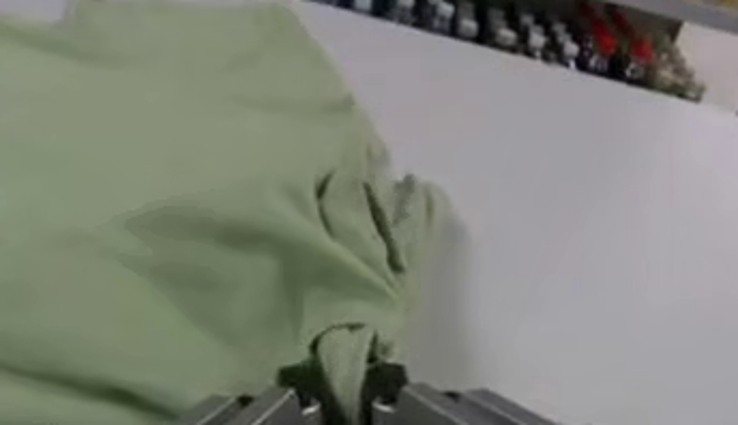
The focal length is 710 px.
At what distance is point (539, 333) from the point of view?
0.317 m

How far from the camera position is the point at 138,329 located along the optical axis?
0.265m

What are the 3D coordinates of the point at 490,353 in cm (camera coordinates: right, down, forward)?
(5.1, 6.0, 29.8)

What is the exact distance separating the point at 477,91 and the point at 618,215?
162 mm

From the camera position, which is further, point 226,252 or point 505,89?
point 505,89

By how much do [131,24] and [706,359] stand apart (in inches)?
15.78

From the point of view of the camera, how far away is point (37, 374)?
228 millimetres

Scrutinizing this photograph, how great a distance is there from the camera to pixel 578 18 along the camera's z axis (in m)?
1.604

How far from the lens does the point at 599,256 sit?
1.273ft

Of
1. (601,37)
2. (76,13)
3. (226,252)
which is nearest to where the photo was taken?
(226,252)

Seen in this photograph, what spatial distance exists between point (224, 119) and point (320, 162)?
2.50 inches

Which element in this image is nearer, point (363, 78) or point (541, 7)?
point (363, 78)

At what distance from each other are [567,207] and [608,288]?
0.251ft

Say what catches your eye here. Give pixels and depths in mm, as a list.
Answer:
- shirt [28, 187]: 309 mm

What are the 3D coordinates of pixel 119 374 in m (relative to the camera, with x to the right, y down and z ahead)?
(-0.090, 0.059, 0.252)

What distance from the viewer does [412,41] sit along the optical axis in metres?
0.599

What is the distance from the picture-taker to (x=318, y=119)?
1.413 feet

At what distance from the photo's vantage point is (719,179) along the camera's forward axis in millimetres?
522
